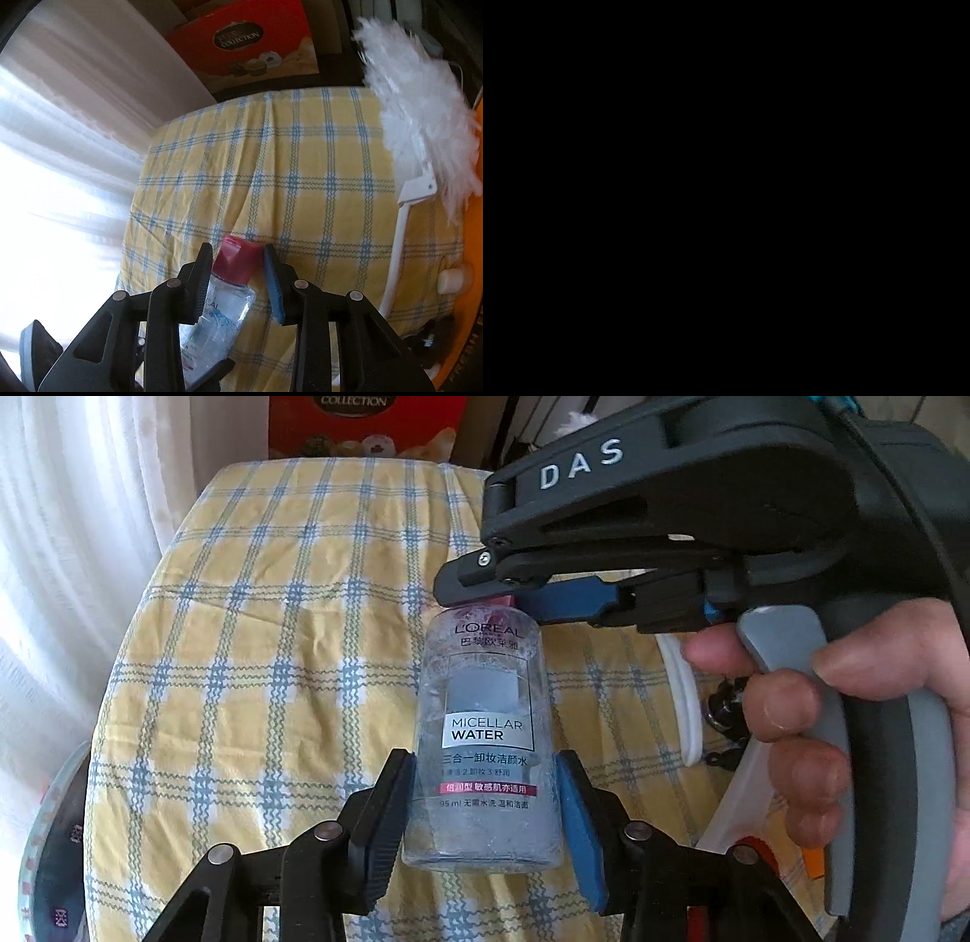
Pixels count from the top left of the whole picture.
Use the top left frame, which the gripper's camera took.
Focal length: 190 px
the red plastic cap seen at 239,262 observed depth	10.9 centimeters
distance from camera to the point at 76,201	26.7 centimeters
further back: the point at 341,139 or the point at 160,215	The point at 160,215
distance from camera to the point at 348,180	11.5 centimeters
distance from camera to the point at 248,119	16.8 centimeters
